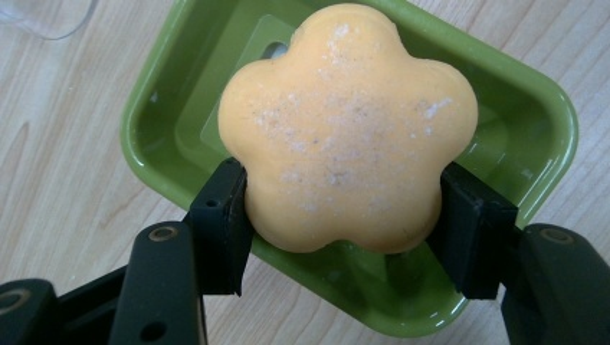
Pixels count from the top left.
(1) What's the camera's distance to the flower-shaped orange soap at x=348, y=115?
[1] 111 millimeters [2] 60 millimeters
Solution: 2
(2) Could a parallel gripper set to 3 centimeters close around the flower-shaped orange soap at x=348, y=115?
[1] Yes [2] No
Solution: 2
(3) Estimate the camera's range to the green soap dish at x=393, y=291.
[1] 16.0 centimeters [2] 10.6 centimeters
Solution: 2
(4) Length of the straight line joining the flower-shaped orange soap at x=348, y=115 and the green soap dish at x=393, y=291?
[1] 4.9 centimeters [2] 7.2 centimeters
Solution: 2
